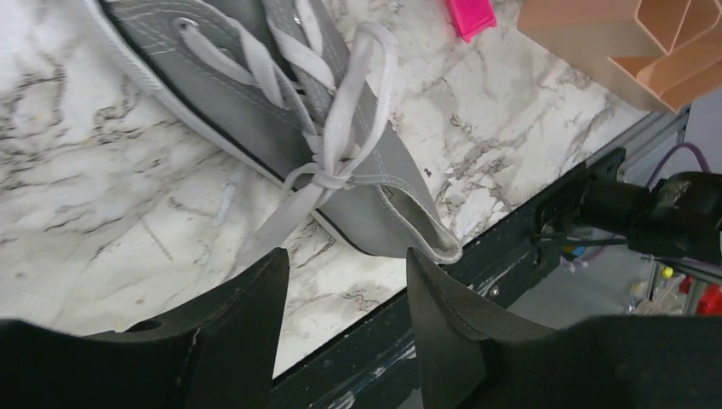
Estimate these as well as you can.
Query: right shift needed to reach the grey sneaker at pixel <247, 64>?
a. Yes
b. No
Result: b
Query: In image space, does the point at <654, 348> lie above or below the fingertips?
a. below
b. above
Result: a
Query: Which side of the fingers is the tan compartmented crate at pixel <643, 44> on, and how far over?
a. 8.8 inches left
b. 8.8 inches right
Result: b
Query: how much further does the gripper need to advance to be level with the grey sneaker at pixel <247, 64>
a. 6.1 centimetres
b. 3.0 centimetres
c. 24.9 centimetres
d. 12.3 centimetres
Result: a
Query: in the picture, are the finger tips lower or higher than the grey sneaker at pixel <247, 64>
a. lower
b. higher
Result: a
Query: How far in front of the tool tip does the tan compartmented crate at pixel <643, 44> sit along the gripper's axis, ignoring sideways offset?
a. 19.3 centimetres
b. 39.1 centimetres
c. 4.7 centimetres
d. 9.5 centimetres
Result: a
